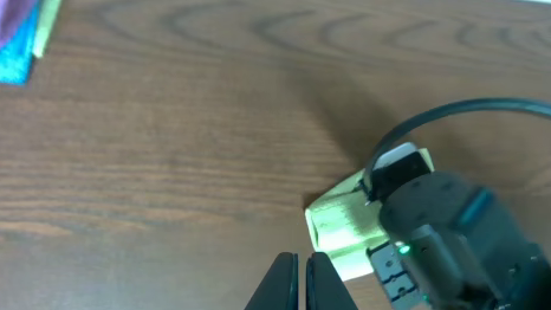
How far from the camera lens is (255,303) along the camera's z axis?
0.226 feet

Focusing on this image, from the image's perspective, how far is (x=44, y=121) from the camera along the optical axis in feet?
1.367

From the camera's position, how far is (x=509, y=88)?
58.6 cm

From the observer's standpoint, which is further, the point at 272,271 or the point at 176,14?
the point at 176,14

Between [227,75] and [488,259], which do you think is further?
[227,75]

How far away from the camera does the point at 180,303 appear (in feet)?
1.327

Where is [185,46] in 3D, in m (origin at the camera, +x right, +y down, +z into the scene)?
(-0.111, -0.134, 0.474)

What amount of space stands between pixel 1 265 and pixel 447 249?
393mm

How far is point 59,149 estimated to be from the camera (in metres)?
0.413

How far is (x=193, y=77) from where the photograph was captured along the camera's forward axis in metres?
0.467

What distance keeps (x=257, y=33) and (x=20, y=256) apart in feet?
1.171

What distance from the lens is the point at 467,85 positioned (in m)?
0.567

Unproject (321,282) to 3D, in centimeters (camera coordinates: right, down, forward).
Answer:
(0.9, 2.5, 7.6)

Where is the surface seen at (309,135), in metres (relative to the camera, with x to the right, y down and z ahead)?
(0.043, -0.025, 0.484)

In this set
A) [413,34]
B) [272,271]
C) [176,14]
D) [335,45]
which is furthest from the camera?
[413,34]

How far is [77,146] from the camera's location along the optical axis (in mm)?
418

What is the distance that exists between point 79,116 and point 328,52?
316 millimetres

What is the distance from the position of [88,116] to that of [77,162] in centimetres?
5.2

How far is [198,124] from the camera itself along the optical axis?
454mm

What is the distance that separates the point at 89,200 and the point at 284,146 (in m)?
0.220

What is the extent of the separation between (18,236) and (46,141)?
9.6 cm

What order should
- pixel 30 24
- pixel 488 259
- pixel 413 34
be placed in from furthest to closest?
1. pixel 413 34
2. pixel 30 24
3. pixel 488 259

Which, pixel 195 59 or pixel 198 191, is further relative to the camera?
pixel 195 59
